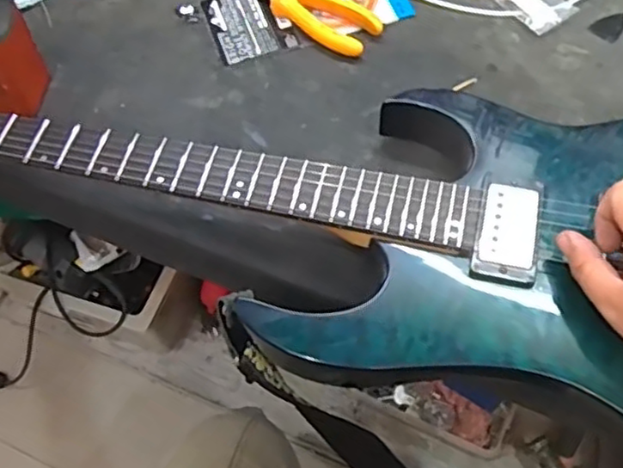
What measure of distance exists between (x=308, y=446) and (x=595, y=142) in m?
0.819

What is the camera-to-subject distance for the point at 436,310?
451 mm

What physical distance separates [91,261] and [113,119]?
0.503m

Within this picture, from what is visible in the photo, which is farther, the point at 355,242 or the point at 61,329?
the point at 61,329

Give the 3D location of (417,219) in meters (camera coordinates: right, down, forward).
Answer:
(0.079, -0.010, 0.485)

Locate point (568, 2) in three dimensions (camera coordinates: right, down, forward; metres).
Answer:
(0.263, -0.235, 0.680)

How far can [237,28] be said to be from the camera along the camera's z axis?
27.40 inches

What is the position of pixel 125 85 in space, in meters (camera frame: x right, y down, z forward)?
(-0.186, -0.147, 0.659)

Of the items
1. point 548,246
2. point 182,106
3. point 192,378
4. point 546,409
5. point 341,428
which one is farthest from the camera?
point 192,378

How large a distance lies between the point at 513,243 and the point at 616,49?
11.90 inches

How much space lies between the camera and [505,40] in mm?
666

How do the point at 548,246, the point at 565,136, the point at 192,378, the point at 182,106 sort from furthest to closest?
the point at 192,378, the point at 182,106, the point at 565,136, the point at 548,246

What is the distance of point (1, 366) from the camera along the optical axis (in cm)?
130.8

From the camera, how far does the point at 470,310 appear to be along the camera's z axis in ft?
1.460

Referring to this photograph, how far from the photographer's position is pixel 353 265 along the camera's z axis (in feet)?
1.750

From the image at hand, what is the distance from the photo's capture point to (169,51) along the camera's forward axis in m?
0.687

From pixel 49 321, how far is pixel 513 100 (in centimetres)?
103.7

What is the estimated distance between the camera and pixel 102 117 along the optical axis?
635mm

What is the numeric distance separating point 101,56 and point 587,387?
55.6 centimetres

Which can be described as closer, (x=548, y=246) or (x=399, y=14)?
(x=548, y=246)

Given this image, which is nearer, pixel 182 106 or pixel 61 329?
pixel 182 106

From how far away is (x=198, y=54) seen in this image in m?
0.677

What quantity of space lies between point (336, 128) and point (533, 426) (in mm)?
742
